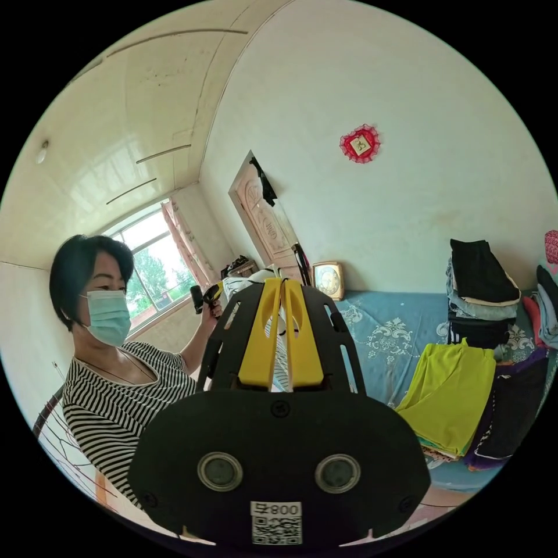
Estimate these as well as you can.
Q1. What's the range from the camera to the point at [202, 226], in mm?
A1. roughly 3514 mm

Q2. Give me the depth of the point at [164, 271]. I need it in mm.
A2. roughly 3342 mm

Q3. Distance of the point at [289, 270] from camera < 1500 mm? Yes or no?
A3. no

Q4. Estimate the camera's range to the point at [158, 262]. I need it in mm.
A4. roughly 3287 mm

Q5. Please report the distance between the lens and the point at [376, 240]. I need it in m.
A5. roughly 1.108 m

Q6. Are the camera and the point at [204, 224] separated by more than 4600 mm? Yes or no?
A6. no

